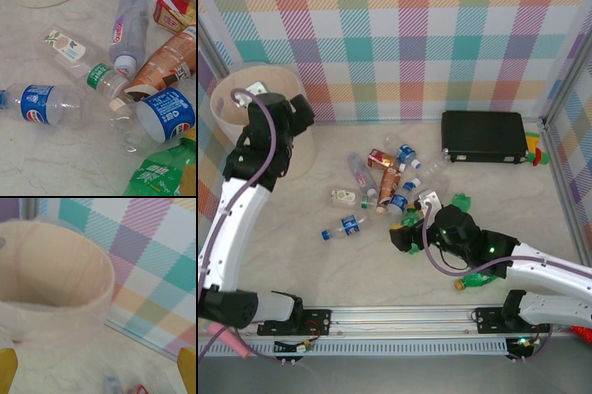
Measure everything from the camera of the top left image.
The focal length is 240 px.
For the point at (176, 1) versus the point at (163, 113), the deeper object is the point at (176, 1).
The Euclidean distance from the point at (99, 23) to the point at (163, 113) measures 26.5 cm.
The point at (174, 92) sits 30.4 cm from the camera.
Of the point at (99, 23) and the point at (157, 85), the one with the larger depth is the point at (99, 23).
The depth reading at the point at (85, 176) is 31.6 cm.
